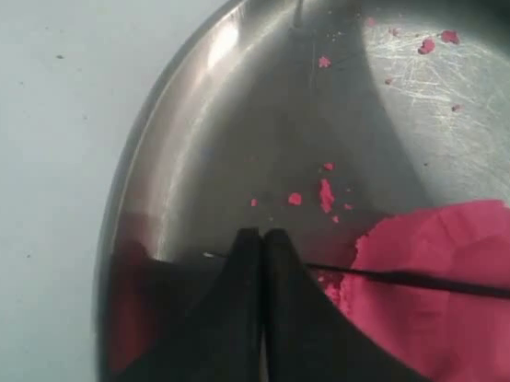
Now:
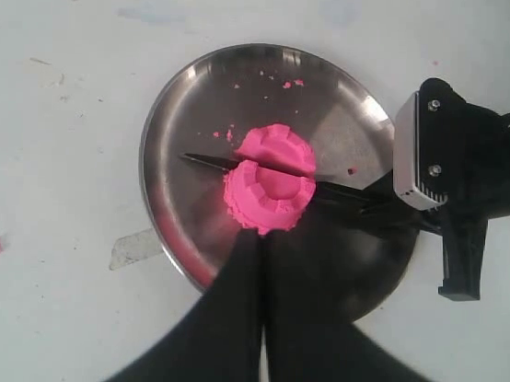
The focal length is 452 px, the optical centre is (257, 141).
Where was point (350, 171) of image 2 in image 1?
out of view
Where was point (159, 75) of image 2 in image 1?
[137, 51]
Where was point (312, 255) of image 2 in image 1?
out of view
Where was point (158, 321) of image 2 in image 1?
out of view
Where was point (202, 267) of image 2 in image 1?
out of view
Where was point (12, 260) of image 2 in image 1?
out of view
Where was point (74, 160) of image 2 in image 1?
out of view
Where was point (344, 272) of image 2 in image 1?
out of view
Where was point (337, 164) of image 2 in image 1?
out of view
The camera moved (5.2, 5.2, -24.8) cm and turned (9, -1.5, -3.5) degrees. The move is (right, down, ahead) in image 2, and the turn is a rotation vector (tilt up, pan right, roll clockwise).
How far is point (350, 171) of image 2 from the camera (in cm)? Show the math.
Same point in image 1: out of view, so can't triangulate
Depth ≈ 43.0 cm
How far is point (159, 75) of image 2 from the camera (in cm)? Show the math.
Same point in image 1: (137, 51)
Lens distortion: small
With the camera's turn undone = (137, 51) rotated by (-9, 1.5, 3.5) degrees = (155, 117)
Shift in y = 117 - 75 = 42 px
Pixels from centre = 117 - 141 = -24 px
Depth = (focal length · move down - pixels from centre · move ahead) / shift = (452 · 5.2 - (-24) · (-24.8)) / 42 = (2350.4 - 595.2) / 42 = 1755.2 / 42 = 41.8 cm
